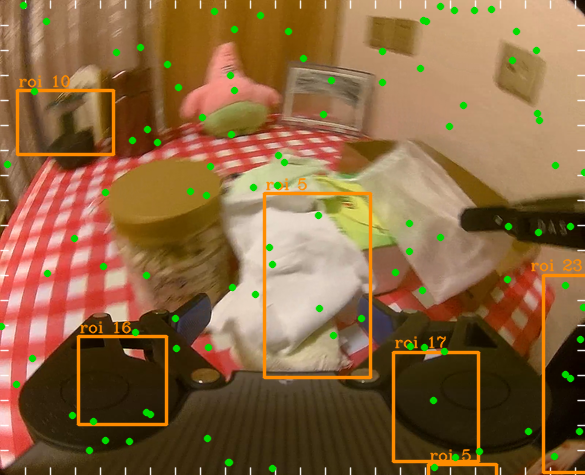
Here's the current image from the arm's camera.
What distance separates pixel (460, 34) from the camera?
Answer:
~33.2 cm
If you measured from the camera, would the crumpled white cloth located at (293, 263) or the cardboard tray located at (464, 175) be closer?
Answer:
The crumpled white cloth
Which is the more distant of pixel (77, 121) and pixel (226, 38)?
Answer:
Pixel (226, 38)
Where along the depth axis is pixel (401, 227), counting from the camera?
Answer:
~22.0 cm
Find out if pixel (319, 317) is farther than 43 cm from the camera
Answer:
No
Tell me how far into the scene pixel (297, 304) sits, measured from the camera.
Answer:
~18.2 cm
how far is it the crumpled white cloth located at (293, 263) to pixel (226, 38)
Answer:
~65.3 cm
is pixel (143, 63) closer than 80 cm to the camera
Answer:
No
